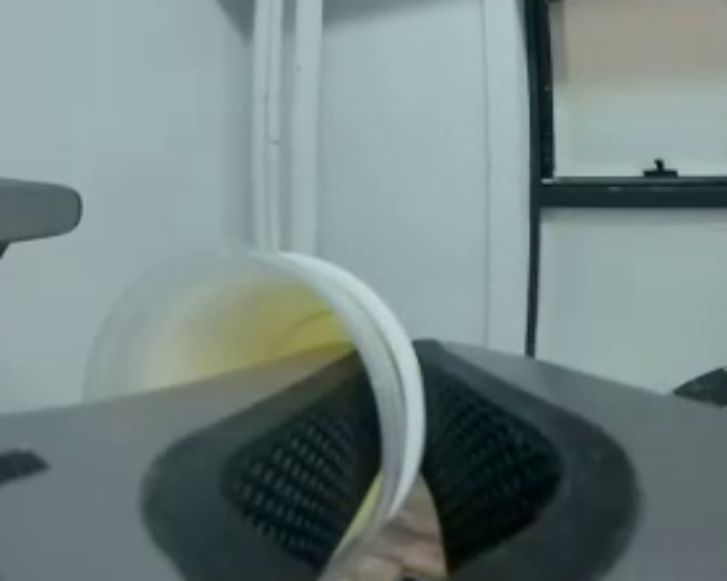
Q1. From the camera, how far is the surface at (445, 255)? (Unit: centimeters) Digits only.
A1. 124.0

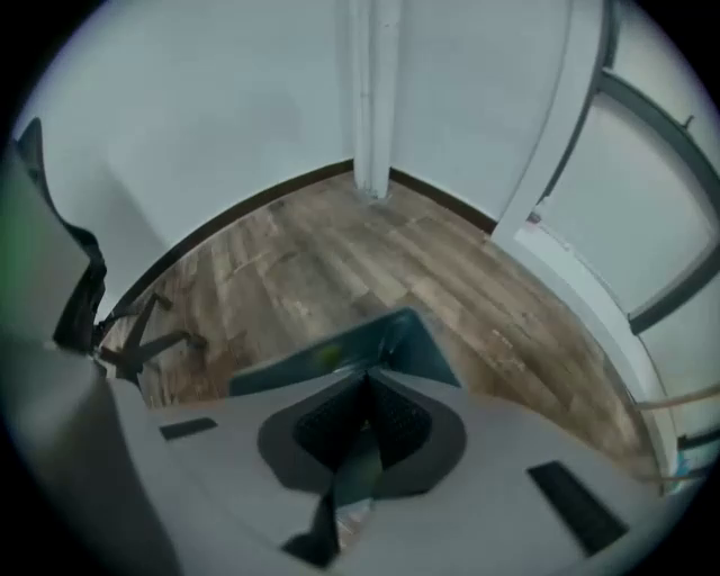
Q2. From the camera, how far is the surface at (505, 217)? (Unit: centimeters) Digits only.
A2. 56.4

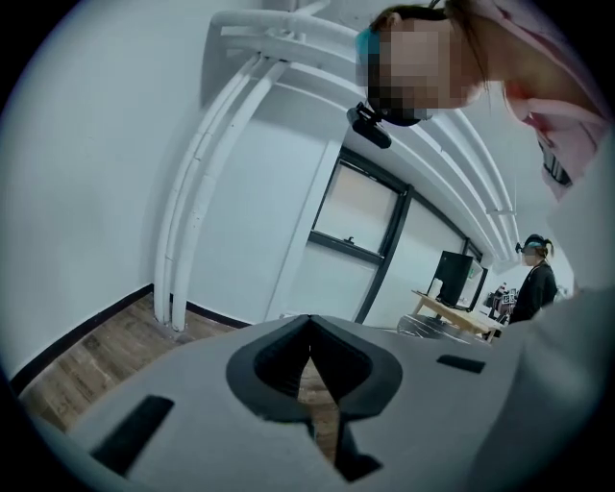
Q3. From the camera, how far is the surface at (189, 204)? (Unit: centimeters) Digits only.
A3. 62.6

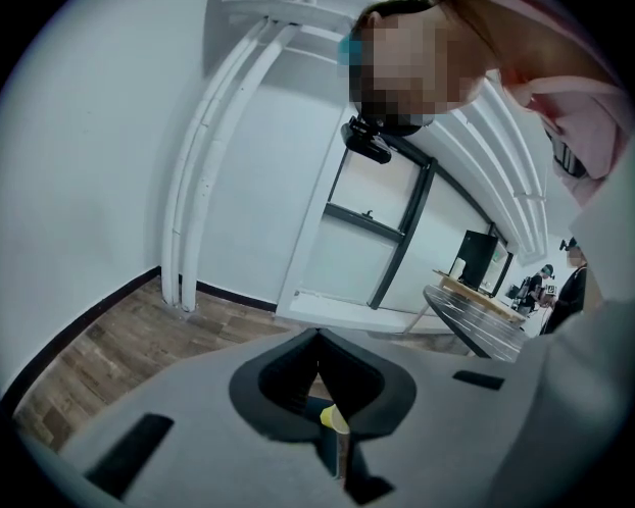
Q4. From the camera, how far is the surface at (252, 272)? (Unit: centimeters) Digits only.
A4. 99.9

